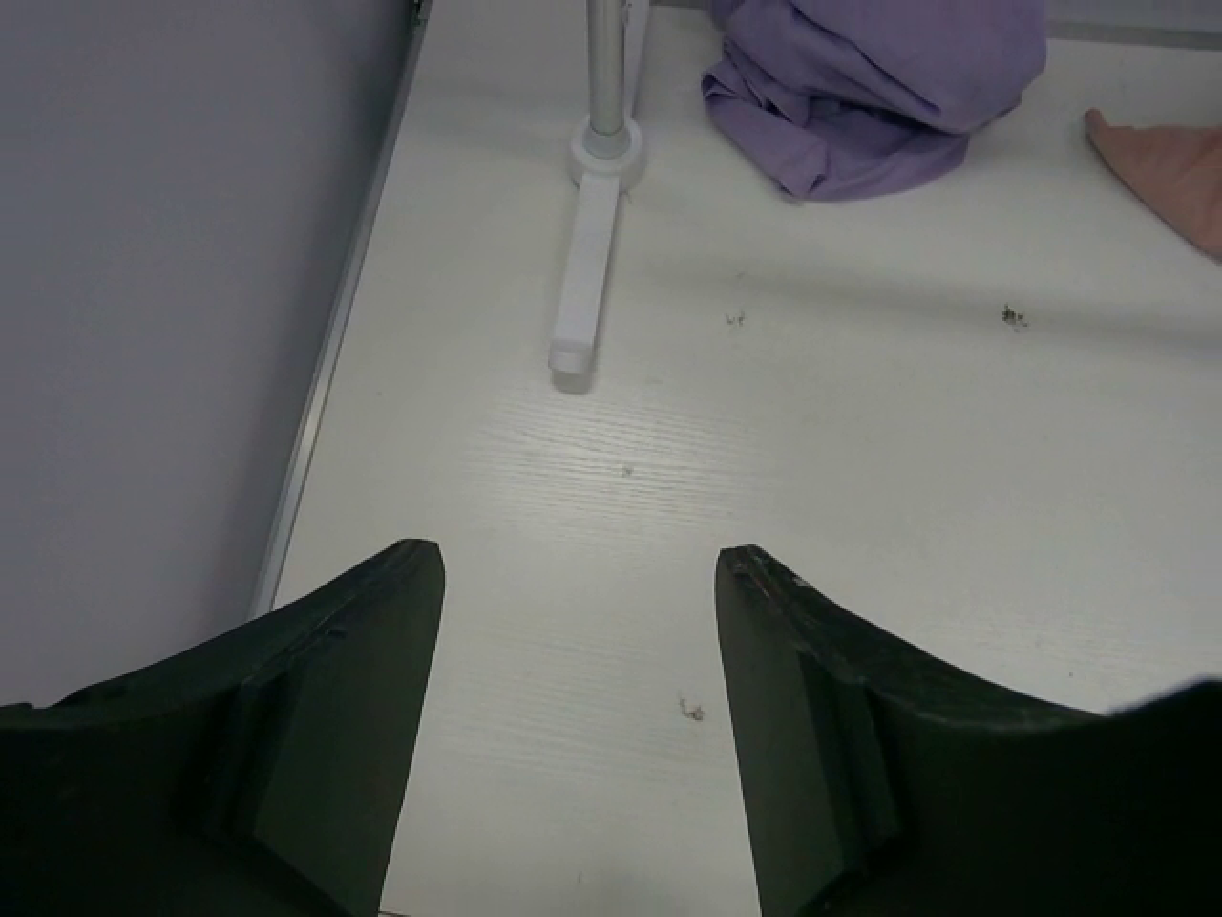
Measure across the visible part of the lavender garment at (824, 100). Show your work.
Actual size ≈ 22.0 cm
Opposite edges: (707, 100), (1018, 100)
Apparent size = 1018 - 707 = 311 px
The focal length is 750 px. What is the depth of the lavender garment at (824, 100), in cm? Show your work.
Distance from the camera = focal length × actual size / apparent size = 750 × 22.0 / 311 = 53.1 cm
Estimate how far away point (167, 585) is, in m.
0.438
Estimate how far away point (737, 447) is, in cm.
51.0
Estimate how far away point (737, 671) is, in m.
0.128
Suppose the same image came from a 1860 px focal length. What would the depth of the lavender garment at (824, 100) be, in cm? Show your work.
Distance from the camera = focal length × actual size / apparent size = 1860 × 22.0 / 311 = 131.6 cm
